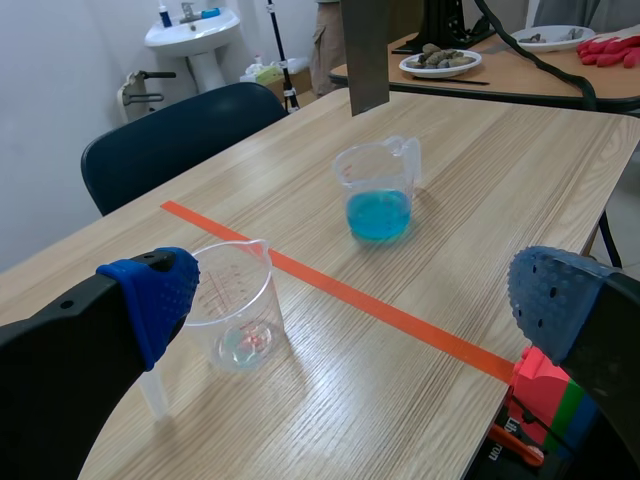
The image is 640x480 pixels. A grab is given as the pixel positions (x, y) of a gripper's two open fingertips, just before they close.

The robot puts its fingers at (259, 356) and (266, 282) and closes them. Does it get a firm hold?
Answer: Yes

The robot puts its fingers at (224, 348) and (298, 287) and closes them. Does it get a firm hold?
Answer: No

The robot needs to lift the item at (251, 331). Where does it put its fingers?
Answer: [[195, 360], [283, 289]]

